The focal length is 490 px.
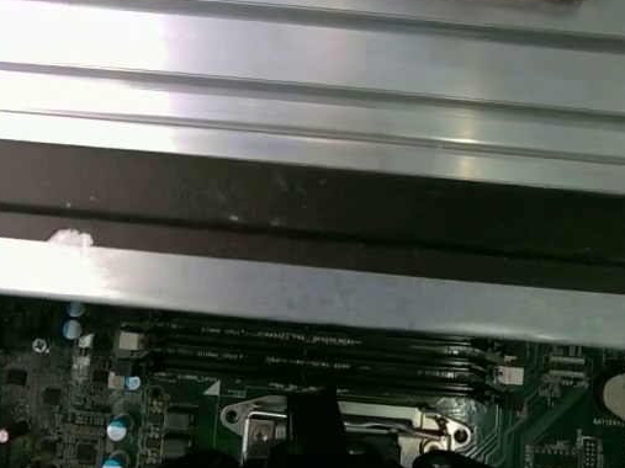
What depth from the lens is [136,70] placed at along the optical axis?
0.767 feet

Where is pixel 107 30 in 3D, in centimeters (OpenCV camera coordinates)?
(-10.1, -10.1, 23.3)

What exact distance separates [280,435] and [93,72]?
19.0 cm

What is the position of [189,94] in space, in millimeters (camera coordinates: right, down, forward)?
(-61, -69, 236)

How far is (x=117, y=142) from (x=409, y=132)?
0.471 ft

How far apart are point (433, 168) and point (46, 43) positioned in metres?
0.201

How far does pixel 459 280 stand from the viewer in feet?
0.193

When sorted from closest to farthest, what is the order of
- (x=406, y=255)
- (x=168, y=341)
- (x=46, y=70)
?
(x=406, y=255)
(x=168, y=341)
(x=46, y=70)

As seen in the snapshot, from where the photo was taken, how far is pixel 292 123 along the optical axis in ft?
0.786

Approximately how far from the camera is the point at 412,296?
59mm

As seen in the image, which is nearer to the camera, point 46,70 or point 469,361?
point 469,361

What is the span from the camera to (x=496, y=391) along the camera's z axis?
0.198m

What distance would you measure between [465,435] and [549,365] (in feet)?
0.151

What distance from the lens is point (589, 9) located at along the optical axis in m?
0.249

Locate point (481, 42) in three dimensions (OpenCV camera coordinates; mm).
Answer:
(84, -95, 245)

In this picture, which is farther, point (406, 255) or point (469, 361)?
point (469, 361)

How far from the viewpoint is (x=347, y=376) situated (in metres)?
0.203

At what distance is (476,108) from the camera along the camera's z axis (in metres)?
0.246

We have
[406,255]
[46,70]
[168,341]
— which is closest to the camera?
[406,255]

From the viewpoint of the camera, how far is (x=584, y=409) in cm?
21.0

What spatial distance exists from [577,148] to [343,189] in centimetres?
23.3

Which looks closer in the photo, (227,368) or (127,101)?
(227,368)
